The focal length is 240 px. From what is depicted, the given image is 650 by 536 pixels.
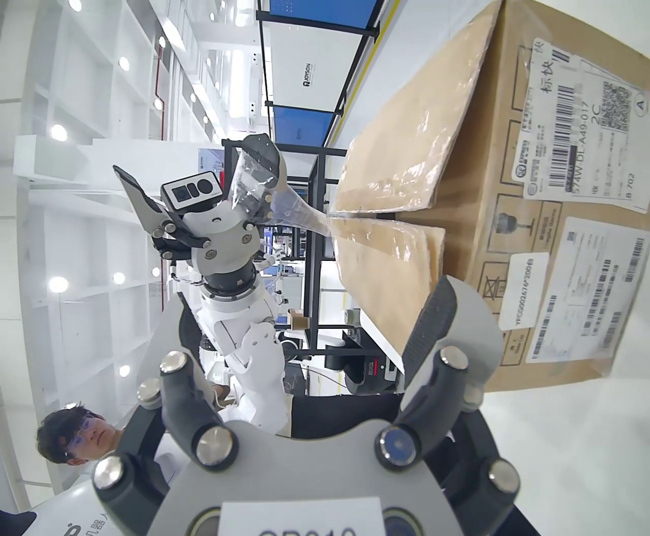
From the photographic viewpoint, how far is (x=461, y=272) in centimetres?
15.2

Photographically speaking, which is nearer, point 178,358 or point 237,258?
point 178,358

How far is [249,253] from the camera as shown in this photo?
0.881 ft

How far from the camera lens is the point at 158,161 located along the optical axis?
11.554 ft

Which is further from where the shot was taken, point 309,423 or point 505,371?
point 309,423

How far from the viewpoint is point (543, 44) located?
0.121 metres

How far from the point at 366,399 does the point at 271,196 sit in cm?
94.7

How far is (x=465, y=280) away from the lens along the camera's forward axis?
0.148 m

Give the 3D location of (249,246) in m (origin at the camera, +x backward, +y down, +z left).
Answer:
(-0.265, -0.015, 0.074)

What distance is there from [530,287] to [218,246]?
25.6 cm

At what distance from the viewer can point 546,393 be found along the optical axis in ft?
0.771

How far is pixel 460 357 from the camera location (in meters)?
0.067

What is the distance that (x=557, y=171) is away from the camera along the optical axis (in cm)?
13.8

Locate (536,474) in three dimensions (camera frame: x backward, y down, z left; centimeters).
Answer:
(-23.3, 22.7, -23.3)

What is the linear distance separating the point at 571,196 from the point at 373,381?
1402mm

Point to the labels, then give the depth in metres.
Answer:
(575,285), 0.157 metres

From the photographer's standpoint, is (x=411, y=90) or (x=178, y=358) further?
(x=411, y=90)

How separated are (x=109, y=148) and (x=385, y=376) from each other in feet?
15.232
